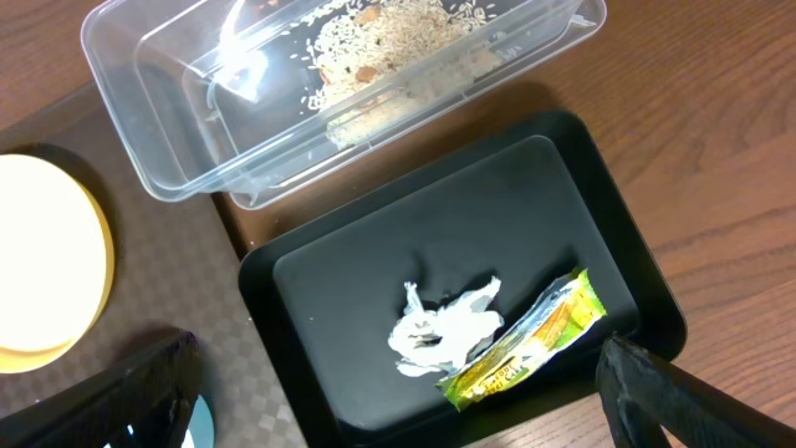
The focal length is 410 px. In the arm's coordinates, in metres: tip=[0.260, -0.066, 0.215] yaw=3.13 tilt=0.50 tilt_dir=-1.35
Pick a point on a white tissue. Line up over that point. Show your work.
White tissue: pixel (440, 337)
Where the gripper would land: (430, 283)
Offset right in the picture ≈ 0.007 m
Offset up in the picture ≈ -0.040 m
Picture right, in the arm's axes = (cos(yaw), sin(yaw)) = (cos(3.13), sin(3.13)) = (-1.000, 0.012)
Picture up, in the arm's axes = (-sin(yaw), cos(yaw)) = (-0.012, -1.000)
Move = offset right · picture right + offset up · picture up = 0.007 · (-1.000, 0.012) + (-0.040) · (-0.012, -1.000) = (-0.007, 0.040) m
New position = tip + move = (0.260, -0.066) + (-0.007, 0.040) = (0.253, -0.026) m
Distance to move = √((-0.007)² + 0.040²) = 0.041 m
Lined up already (within 0.02 m)? 0.041 ≥ 0.02, so no
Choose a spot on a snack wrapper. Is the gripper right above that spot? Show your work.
Snack wrapper: pixel (567, 310)
Where the gripper would land: (430, 283)
Offset right in the picture ≈ 0.098 m
Offset up in the picture ≈ -0.017 m
Picture right, in the arm's axes = (cos(yaw), sin(yaw)) = (cos(3.13), sin(3.13)) = (-1.000, 0.012)
Picture up, in the arm's axes = (-sin(yaw), cos(yaw)) = (-0.012, -1.000)
Move = offset right · picture right + offset up · picture up = 0.098 · (-1.000, 0.012) + (-0.017) · (-0.012, -1.000) = (-0.098, 0.018) m
New position = tip + move = (0.260, -0.066) + (-0.098, 0.018) = (0.162, -0.048) m
Distance to move = √((-0.098)² + 0.018²) = 0.100 m
Lined up (within 0.02 m)? 0.100 ≥ 0.02, so no
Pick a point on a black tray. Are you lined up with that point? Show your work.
Black tray: pixel (510, 210)
Where the gripper would land: (430, 283)
Offset right in the picture ≈ 0.060 m
Offset up in the picture ≈ 0.056 m
Picture right, in the arm's axes = (cos(yaw), sin(yaw)) = (cos(3.13), sin(3.13)) = (-1.000, 0.012)
Picture up, in the arm's axes = (-sin(yaw), cos(yaw)) = (-0.012, -1.000)
Move = offset right · picture right + offset up · picture up = 0.060 · (-1.000, 0.012) + 0.056 · (-0.012, -1.000) = (-0.061, -0.055) m
New position = tip + move = (0.260, -0.066) + (-0.061, -0.055) = (0.199, -0.121) m
Distance to move = √((-0.061)² + (-0.055)²) = 0.082 m
Lined up (within 0.02 m)? 0.082 ≥ 0.02, so no
